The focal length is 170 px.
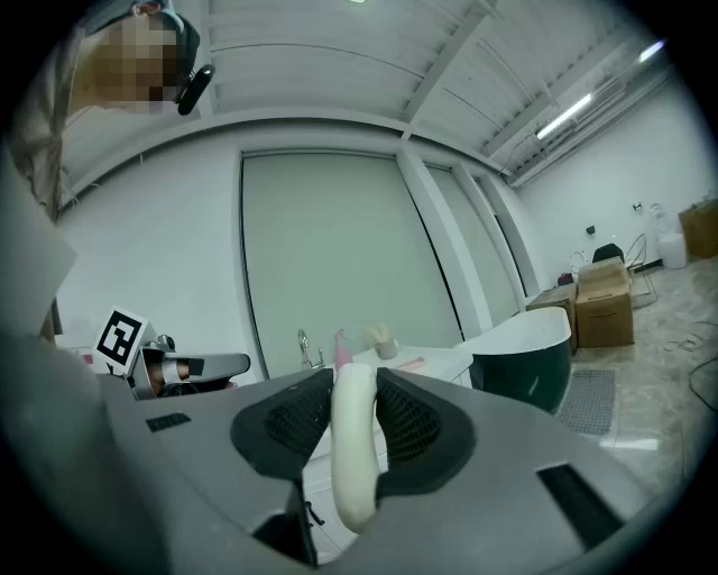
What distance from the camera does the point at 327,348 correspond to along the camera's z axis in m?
0.992

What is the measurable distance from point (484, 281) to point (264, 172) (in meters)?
2.462

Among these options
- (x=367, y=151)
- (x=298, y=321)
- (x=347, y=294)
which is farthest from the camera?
(x=367, y=151)

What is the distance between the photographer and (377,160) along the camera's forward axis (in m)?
1.690

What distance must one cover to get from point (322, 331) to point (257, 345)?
0.394 m

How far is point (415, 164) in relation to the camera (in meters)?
1.591

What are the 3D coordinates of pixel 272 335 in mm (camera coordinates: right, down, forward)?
(-516, 295, 910)

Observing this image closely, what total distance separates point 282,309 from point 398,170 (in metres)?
1.935

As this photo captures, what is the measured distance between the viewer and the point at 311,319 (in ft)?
3.325

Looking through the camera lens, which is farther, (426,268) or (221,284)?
(426,268)

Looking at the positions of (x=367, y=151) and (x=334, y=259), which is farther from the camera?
(x=367, y=151)

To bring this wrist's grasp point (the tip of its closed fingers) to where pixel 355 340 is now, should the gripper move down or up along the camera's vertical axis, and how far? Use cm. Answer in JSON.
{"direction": "down", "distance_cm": 30.8}

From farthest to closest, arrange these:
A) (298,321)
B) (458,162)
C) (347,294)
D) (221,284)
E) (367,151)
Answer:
(458,162) > (367,151) > (347,294) > (298,321) > (221,284)

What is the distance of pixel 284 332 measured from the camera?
36.93 inches

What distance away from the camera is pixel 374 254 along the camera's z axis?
51.34 inches

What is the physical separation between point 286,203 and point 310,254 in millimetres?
479

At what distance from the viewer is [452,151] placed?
2072mm

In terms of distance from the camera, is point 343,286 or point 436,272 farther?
point 436,272

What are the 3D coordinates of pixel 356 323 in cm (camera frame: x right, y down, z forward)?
(-2.4, 25.7, 109.9)

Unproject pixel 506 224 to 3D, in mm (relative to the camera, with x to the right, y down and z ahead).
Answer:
(2402, -999, 2172)

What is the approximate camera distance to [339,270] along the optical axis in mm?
1171

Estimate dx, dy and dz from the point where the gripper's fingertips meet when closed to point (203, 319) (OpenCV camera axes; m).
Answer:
(-0.785, 0.122, 0.564)

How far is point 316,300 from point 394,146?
1.917 meters

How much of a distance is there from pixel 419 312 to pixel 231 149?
2.055m

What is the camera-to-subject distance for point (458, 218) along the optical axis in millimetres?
1827

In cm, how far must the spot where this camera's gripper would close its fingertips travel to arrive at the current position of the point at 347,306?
101.6

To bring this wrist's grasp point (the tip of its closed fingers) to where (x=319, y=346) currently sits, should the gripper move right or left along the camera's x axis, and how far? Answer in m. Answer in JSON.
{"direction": "left", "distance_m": 0.240}
